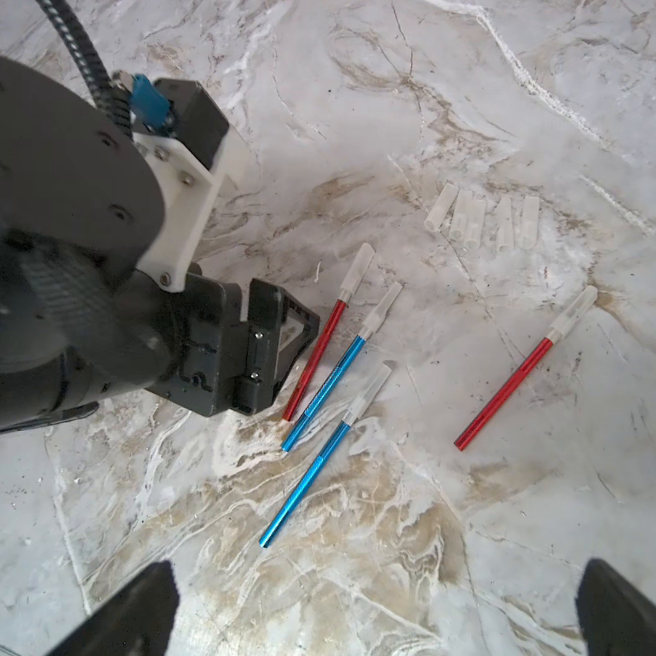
**how far sideways is the translucent white cap at (561, 326) from the tool tip
(in centimetres)**
Right by 12.5 centimeters

**How far apart are the jaw tips and the translucent whitish cap at (368, 393) (centimetres)?**
20.7 centimeters

**Would the translucent white cap at (561, 326) remain out ahead of the end effector after it moves 40 centimeters forward?**
No

